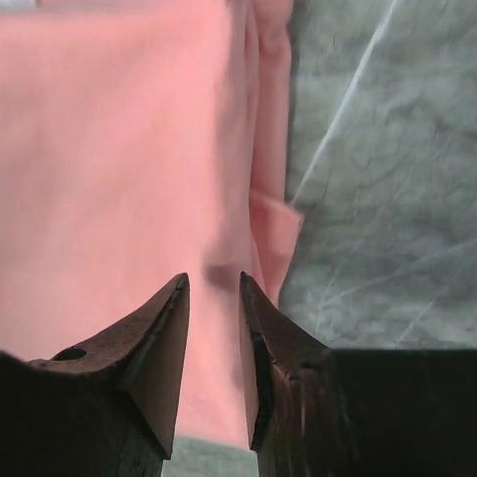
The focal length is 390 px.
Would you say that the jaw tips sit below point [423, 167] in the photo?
Yes.
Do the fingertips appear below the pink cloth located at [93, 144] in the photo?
Yes.
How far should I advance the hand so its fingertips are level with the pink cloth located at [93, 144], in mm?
61 mm more.
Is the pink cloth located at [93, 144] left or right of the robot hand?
Left.
